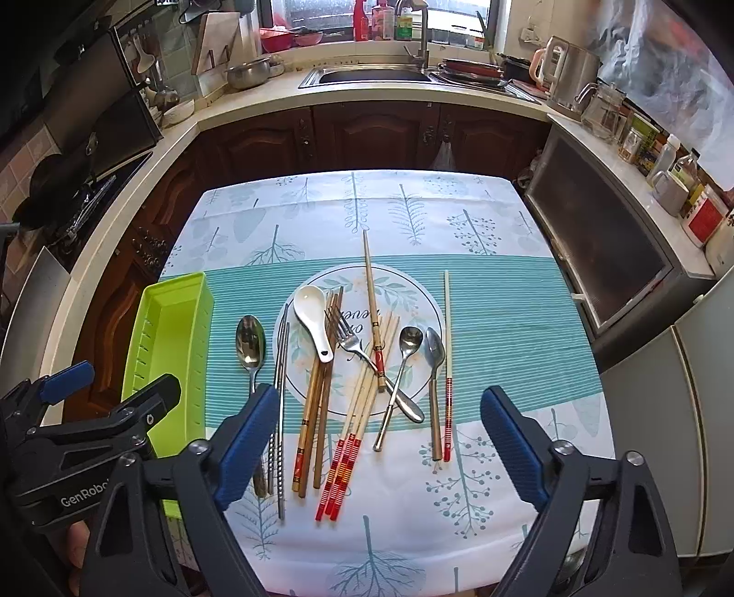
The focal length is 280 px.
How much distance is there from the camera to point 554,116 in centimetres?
56.4

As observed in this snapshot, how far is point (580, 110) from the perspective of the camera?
56.3 cm

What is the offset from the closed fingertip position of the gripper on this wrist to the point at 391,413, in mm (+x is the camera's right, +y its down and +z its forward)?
(13, 64, 147)

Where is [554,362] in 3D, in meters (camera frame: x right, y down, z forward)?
(0.225, 0.061, 0.307)

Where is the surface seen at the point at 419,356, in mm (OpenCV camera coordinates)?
(48, 48, 315)

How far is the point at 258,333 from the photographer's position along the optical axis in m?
0.301

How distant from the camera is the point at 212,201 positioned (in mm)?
477

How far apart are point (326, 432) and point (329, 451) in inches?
0.79

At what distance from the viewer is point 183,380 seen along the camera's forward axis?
0.952 feet

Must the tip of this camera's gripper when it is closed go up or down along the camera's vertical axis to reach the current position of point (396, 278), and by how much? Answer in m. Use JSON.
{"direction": "up", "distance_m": 0.084}

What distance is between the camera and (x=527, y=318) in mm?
338

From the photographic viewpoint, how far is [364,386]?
293 millimetres

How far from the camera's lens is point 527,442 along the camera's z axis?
0.076 metres

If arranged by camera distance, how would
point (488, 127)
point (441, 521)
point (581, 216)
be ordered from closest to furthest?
point (441, 521), point (581, 216), point (488, 127)

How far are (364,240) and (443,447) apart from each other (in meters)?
0.294

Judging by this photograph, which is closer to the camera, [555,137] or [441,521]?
[441,521]

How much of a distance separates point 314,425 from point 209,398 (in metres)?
0.136

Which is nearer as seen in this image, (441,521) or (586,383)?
(441,521)

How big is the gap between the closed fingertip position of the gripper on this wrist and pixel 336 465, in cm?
17.1

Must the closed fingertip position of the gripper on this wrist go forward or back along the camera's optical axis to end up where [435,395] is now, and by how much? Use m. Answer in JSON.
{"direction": "forward", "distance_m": 0.157}

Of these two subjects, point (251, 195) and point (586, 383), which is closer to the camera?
point (586, 383)

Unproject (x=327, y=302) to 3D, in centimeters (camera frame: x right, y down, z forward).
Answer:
(-6.2, -1.4, 35.0)

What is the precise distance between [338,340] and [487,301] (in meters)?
0.197

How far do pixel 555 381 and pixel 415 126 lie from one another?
0.739m

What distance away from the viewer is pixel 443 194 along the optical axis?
0.467m

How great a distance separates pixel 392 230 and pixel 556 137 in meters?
0.667

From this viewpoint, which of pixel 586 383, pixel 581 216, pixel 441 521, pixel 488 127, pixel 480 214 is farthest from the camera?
pixel 488 127
